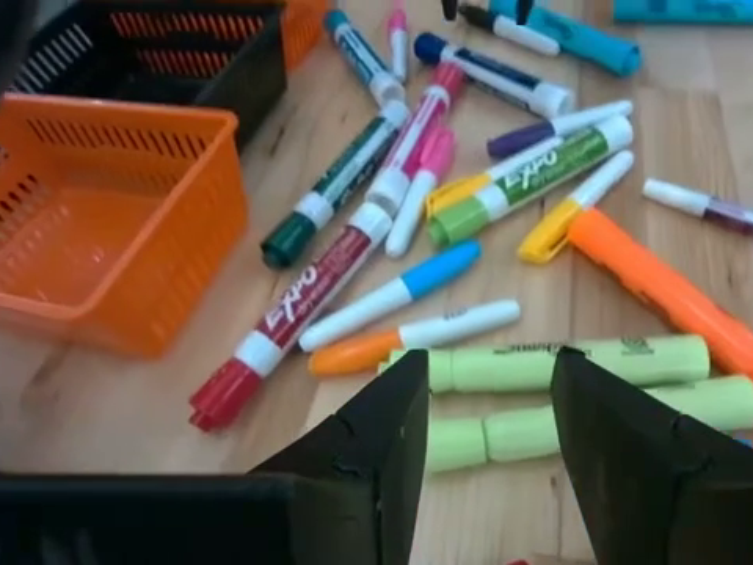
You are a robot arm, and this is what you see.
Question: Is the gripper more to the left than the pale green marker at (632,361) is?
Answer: yep

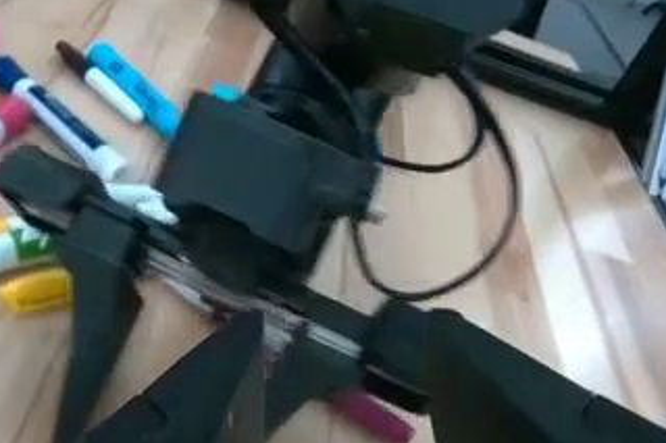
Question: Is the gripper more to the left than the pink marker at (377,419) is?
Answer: yep

